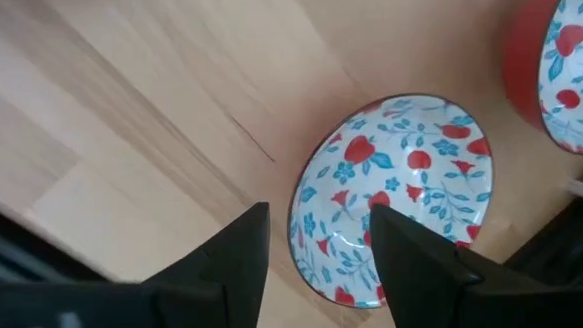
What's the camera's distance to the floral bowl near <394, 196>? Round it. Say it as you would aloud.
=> twenty-one centimetres
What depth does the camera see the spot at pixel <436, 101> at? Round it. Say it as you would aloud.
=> sixteen centimetres
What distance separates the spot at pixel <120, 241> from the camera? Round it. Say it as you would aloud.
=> nineteen centimetres
